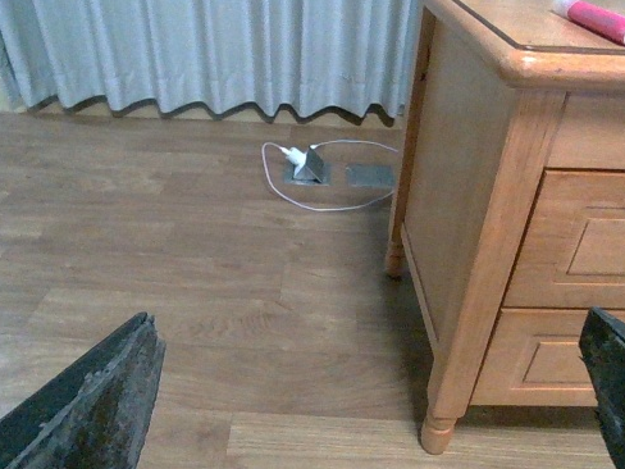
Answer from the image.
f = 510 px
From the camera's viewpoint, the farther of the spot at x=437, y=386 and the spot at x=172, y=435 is the spot at x=172, y=435.
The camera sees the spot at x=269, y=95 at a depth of 1.48 m.
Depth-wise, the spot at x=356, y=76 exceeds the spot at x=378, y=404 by 0.73 m.
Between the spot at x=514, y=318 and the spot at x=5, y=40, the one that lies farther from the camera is the spot at x=5, y=40.
